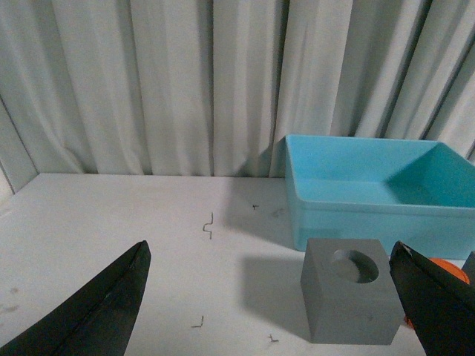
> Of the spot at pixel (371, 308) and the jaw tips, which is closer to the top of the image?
the jaw tips
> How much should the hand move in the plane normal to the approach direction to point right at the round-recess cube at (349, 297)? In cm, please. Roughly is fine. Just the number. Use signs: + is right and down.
[10, 18]
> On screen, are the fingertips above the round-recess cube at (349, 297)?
yes
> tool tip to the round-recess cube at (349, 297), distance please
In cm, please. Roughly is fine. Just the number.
24
